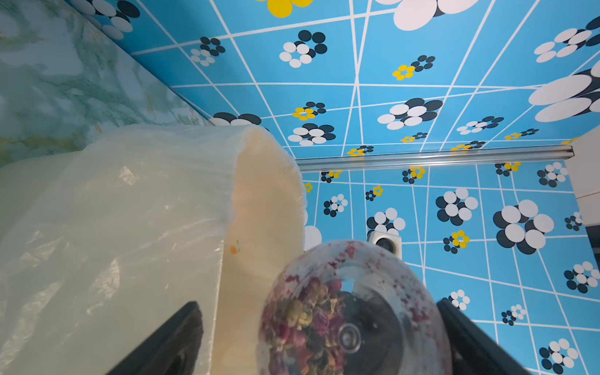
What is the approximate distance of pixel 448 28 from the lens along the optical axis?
339mm

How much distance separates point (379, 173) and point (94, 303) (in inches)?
29.85

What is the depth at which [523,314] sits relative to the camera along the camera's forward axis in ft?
1.948

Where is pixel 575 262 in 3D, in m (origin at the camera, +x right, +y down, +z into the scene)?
(0.690, 0.176, 0.587)

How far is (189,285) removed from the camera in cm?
14.3

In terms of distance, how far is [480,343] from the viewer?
7.1 cm

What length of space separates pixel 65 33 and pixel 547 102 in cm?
83.0

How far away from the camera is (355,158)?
2.613ft

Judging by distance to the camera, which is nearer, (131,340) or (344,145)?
(131,340)

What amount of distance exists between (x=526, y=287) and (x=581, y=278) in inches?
4.76

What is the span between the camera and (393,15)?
32.4cm

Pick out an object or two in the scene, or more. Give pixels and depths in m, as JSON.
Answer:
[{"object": "moldy dried flower tea", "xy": [302, 329], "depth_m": 0.085}]

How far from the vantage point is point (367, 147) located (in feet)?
2.379

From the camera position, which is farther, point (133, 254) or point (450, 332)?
point (133, 254)

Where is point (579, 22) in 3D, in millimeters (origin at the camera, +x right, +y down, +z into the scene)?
(398, -221, 317)

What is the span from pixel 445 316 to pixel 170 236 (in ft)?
0.452

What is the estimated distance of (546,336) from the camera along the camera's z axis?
1.871 feet

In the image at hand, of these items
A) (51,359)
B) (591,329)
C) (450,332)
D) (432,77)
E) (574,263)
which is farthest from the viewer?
(574,263)
